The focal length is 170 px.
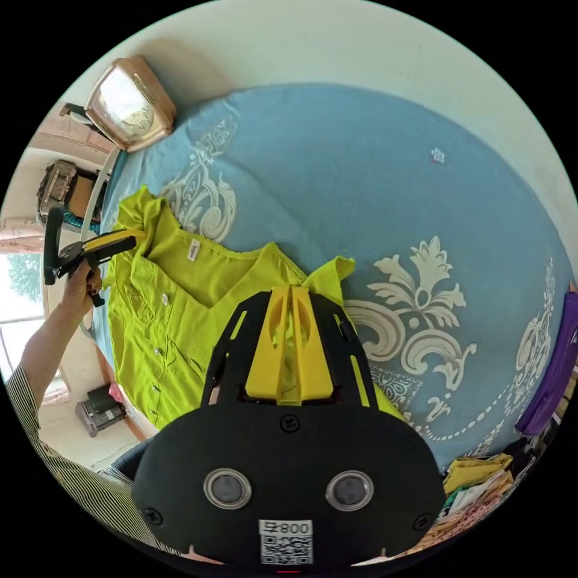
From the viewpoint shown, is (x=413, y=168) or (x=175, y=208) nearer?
(x=413, y=168)

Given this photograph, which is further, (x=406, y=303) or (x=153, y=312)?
(x=153, y=312)

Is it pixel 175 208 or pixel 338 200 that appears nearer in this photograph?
pixel 338 200

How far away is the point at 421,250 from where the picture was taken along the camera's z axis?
147mm

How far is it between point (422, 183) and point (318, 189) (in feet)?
0.426

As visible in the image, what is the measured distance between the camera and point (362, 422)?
0.043 m

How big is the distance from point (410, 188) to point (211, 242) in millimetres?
268

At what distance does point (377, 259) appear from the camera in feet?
0.533

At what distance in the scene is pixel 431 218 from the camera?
0.139 meters

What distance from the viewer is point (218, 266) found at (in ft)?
0.706

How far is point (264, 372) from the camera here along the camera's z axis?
2.56 inches

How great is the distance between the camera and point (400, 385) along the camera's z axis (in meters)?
0.162

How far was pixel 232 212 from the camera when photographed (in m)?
0.211

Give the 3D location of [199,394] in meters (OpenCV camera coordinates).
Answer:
(-0.160, 0.183, 0.245)

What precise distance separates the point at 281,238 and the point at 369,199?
0.112 m

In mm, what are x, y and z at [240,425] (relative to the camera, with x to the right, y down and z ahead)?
(-15, 43, 43)

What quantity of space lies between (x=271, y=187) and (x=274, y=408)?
0.224m

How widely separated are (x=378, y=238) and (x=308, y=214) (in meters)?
0.082

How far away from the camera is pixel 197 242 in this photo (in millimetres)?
228

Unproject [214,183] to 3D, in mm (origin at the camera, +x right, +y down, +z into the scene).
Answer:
(-117, -172, 219)

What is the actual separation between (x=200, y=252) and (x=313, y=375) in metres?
0.234
